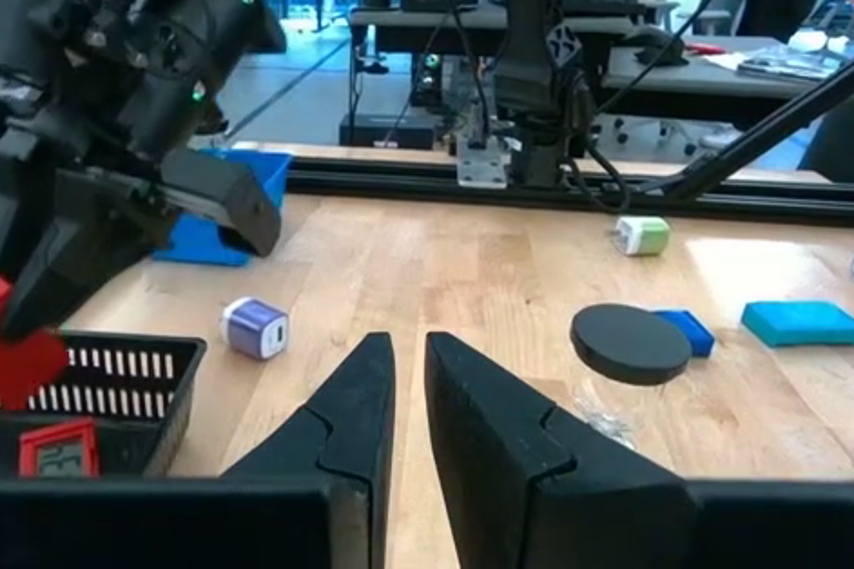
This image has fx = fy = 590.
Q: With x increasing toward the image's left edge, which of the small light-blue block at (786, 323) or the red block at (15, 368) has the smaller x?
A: the small light-blue block
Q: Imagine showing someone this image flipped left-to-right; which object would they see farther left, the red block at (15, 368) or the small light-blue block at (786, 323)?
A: the small light-blue block
